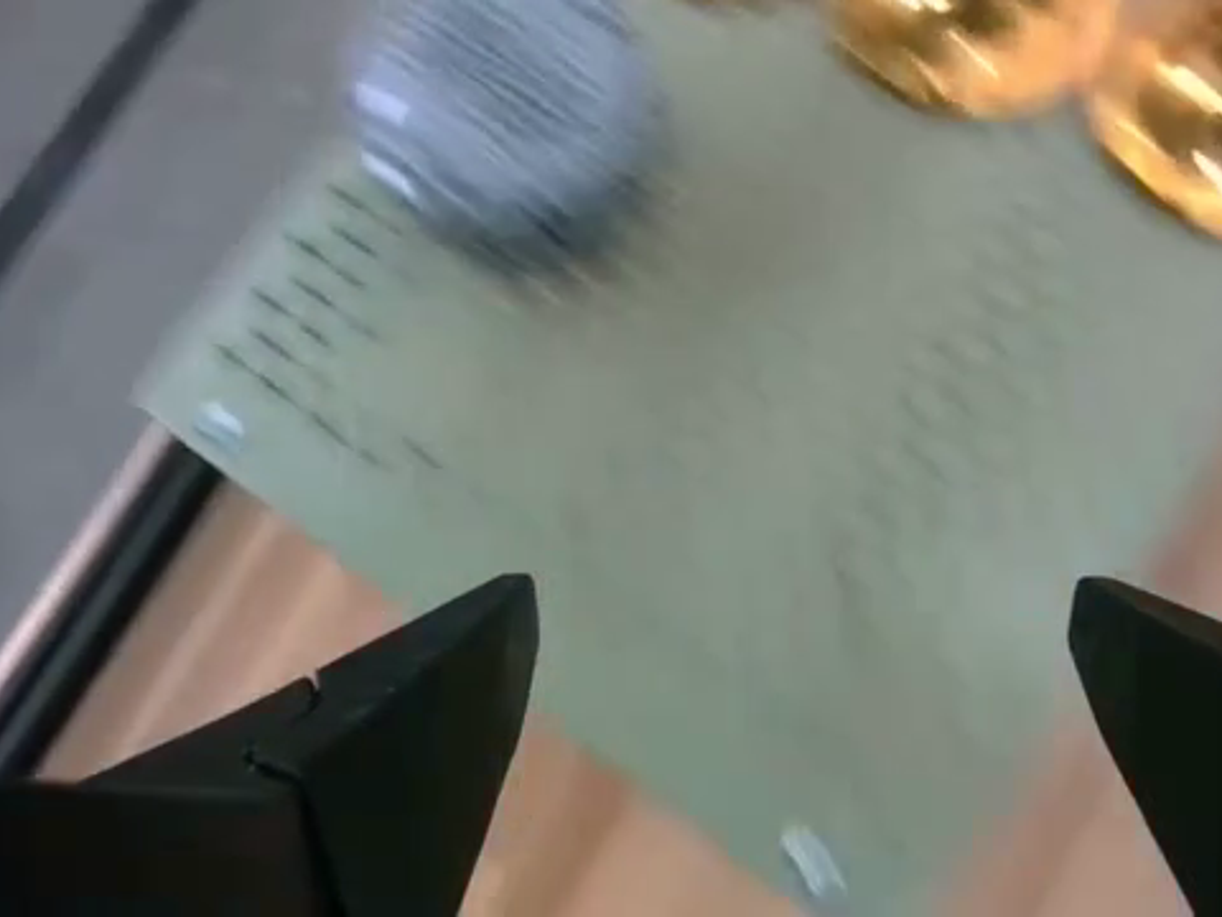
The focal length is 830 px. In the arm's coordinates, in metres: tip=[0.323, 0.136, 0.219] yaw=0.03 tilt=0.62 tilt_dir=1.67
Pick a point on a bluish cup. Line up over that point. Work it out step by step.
Bluish cup: at (502, 115)
Going straight down, the gripper lands at: (801, 642)
Offset right in the picture ≈ -0.056 m
Offset up in the picture ≈ 0.098 m
Picture right, in the arm's axes = (cos(yaw), sin(yaw)) = (cos(0.03), sin(0.03)) = (1.000, 0.030)
Picture up, in the arm's axes = (-sin(yaw), cos(yaw)) = (-0.030, 1.000)
Move = offset right × picture right + offset up × picture up = -0.056 × (1.000, 0.030) + 0.098 × (-0.030, 1.000) = (-0.059, 0.096) m
Target = tip + move = (0.323, 0.136) + (-0.059, 0.096) = (0.264, 0.232) m
Distance to move = √((-0.059)² + 0.096²) = 0.113 m
Lined up to begin with (within 0.02 m)? 0.113 ≥ 0.02, so no
